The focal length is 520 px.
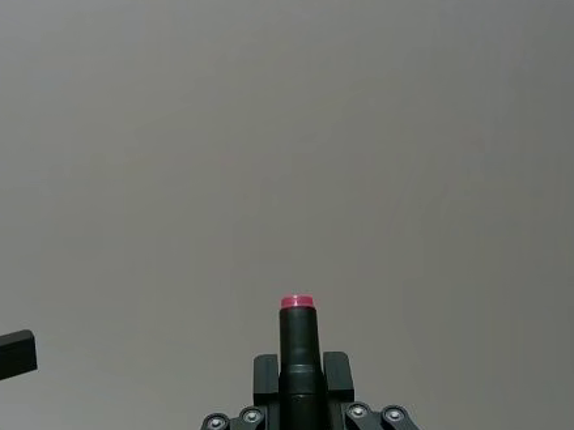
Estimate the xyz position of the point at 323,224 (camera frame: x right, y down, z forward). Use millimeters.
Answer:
(24, 6, 343)

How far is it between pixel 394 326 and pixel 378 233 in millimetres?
62

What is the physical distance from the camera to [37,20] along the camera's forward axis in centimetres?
40.5

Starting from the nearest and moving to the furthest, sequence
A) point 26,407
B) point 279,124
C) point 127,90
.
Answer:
point 279,124, point 127,90, point 26,407

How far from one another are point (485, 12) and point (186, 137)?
0.210 m

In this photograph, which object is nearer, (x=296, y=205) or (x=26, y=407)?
(x=296, y=205)

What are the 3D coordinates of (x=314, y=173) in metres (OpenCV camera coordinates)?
(0.018, -0.028, 0.339)

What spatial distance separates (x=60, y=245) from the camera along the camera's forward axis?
43.1cm

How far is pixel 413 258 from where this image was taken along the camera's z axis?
324 millimetres

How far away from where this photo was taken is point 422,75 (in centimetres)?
30.4

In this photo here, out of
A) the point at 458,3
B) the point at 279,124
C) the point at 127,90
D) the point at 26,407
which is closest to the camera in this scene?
the point at 458,3

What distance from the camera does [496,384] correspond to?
31.9cm

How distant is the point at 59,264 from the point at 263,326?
0.191 metres

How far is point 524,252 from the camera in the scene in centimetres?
30.0

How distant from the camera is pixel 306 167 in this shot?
341 millimetres

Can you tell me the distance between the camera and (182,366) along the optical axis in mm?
404

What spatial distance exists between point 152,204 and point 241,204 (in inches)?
2.96

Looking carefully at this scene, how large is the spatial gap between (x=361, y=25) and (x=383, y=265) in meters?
0.151

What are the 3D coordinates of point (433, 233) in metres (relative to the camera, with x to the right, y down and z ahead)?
(0.090, 0.011, 0.318)

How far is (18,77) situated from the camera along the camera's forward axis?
1.380 ft

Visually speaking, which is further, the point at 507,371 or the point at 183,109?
the point at 183,109

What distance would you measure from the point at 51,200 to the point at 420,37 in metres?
0.316
